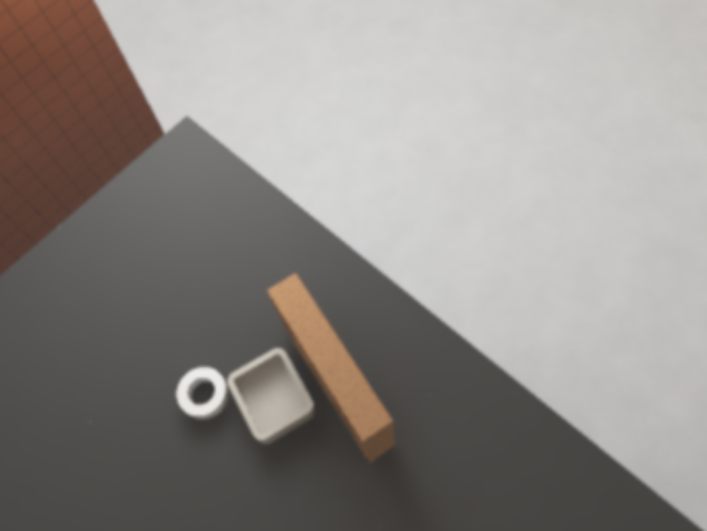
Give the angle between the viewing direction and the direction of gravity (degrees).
23°
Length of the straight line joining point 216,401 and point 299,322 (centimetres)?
16.1 cm
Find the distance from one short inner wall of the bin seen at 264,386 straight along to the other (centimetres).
7.1 cm
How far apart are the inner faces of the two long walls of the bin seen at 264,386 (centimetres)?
5.9 cm
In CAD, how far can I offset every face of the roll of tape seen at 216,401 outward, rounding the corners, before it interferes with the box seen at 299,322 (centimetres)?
8.8 cm
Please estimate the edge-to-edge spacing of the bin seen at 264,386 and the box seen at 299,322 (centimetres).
1.5 cm
